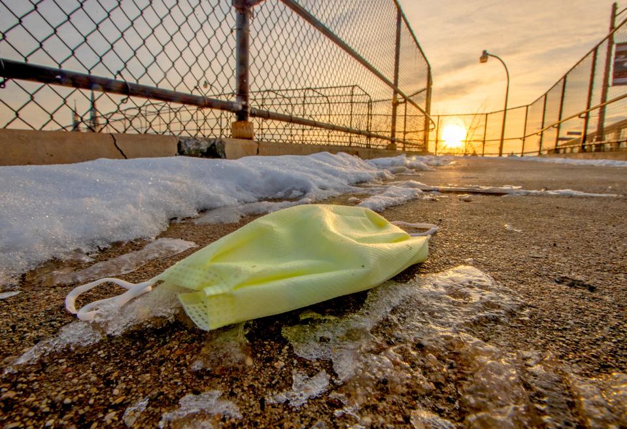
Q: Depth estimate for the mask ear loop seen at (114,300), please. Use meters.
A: Along the camera's viewing axis, the mask ear loop seen at (114,300) is 0.215 m out.
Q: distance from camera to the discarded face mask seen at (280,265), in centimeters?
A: The discarded face mask seen at (280,265) is at a depth of 21.1 cm.
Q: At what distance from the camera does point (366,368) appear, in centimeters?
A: The range from the camera to point (366,368) is 17.6 cm.
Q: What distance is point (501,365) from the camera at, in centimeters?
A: The range from the camera to point (501,365) is 17.4 cm.
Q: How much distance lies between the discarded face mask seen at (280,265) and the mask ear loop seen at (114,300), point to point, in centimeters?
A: Straight-line distance, the discarded face mask seen at (280,265) to the mask ear loop seen at (114,300): 9.9 cm.
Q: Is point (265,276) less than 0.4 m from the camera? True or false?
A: true
